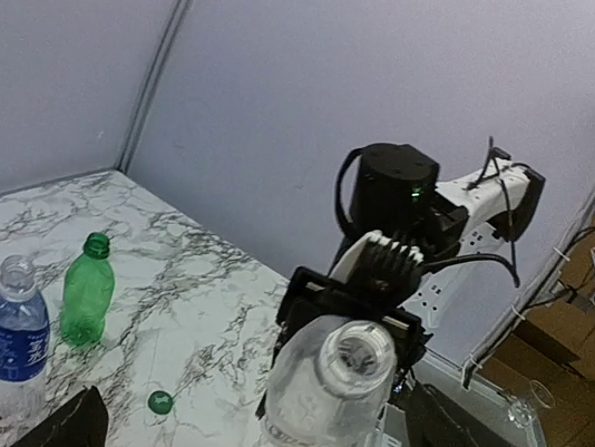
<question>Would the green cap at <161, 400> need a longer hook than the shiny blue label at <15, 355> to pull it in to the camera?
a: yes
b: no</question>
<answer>a: yes</answer>
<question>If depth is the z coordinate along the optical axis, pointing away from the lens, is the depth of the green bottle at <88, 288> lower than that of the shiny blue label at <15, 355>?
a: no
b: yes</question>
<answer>a: no</answer>
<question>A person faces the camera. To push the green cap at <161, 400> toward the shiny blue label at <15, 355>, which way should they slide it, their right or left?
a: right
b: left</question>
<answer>a: right</answer>
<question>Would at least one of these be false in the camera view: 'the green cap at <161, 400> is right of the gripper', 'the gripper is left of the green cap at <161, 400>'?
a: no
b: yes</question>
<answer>b: yes</answer>
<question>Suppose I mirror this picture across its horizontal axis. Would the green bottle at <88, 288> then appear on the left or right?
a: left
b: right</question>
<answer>a: left</answer>
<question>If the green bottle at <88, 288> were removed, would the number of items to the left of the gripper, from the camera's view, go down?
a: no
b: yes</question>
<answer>b: yes</answer>
